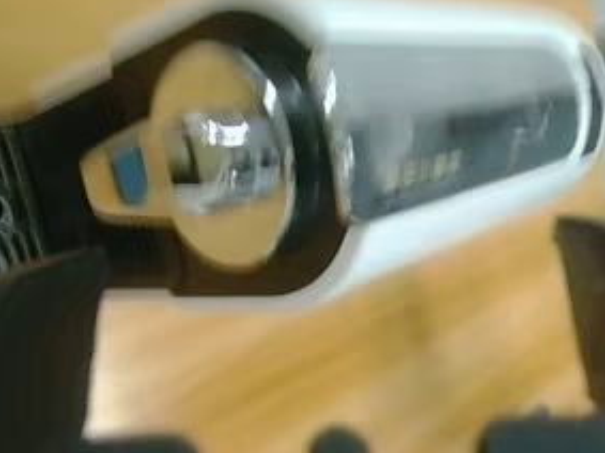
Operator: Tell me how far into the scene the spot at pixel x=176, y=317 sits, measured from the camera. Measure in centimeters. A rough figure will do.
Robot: 38 centimeters
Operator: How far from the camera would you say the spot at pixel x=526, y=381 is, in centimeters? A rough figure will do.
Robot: 73 centimeters
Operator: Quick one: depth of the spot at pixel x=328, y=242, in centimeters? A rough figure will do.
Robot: 18 centimeters
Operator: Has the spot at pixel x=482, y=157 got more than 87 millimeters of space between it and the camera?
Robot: yes
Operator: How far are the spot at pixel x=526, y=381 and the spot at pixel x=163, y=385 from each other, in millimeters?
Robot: 512 millimeters
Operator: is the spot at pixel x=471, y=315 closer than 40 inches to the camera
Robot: yes
